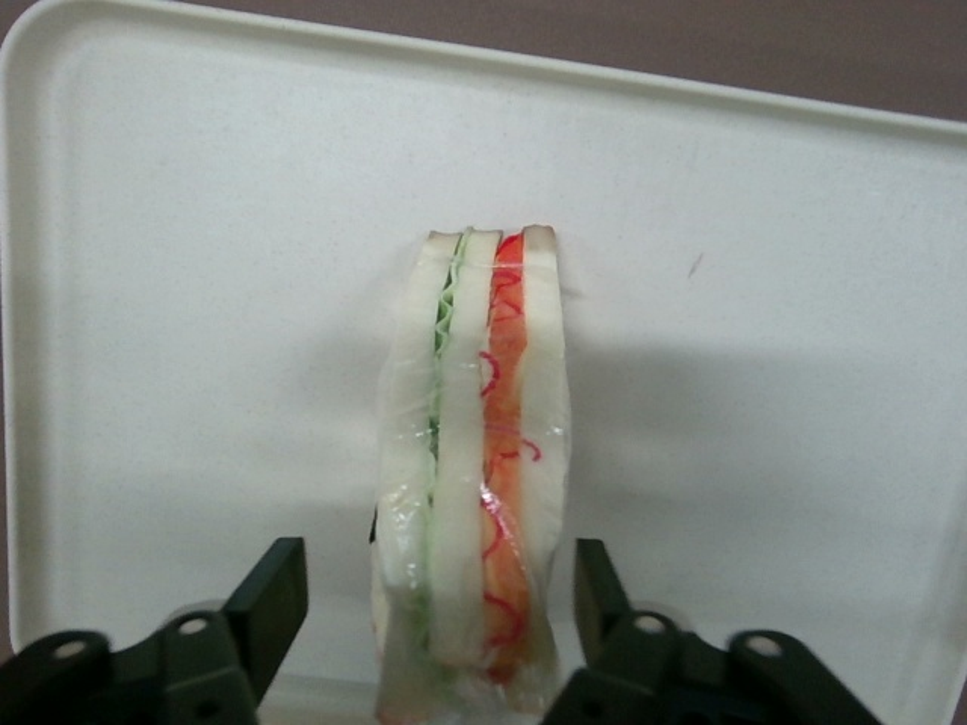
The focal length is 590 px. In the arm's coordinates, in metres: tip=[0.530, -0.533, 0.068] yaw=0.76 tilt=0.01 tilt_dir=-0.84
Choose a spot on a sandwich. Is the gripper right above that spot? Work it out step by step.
Sandwich: pixel (476, 470)
Going straight down, the gripper lands at: (444, 558)
Gap right in the picture ≈ 0.010 m
Gap up in the picture ≈ 0.029 m
Picture right, in the arm's axes = (cos(yaw), sin(yaw)) = (cos(0.76), sin(0.76)) = (0.725, 0.689)
Picture up, in the arm's axes = (-sin(yaw), cos(yaw)) = (-0.689, 0.725)
Move = gap right × picture right + gap up × picture up = 0.010 × (0.725, 0.689) + 0.029 × (-0.689, 0.725) = (-0.013, 0.028) m
Target = tip + move = (0.530, -0.533) + (-0.013, 0.028) = (0.517, -0.505) m
Length of the move = √((-0.013)² + 0.028²) = 0.031 m
Lined up (within 0.02 m)? 0.031 ≥ 0.02, so no
